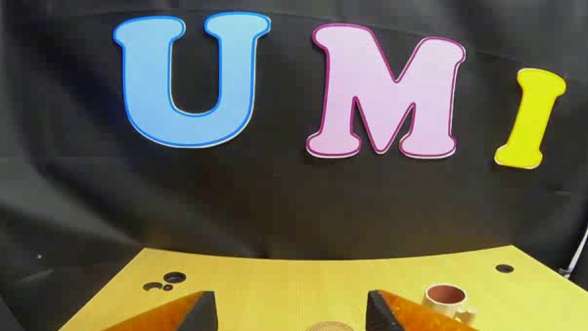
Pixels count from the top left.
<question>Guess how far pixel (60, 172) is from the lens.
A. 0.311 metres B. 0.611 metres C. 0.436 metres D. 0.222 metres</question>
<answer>B</answer>
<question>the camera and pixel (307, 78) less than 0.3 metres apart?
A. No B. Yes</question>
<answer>A</answer>
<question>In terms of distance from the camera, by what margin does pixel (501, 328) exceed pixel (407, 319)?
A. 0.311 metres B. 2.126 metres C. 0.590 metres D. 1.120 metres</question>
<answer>A</answer>
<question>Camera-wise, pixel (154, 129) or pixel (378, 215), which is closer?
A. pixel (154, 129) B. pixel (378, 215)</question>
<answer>A</answer>
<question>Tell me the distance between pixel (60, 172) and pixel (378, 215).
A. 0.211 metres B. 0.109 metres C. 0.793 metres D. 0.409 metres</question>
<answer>C</answer>
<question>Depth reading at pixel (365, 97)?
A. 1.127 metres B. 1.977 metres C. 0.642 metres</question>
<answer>C</answer>
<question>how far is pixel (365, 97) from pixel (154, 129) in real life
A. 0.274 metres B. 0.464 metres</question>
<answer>B</answer>
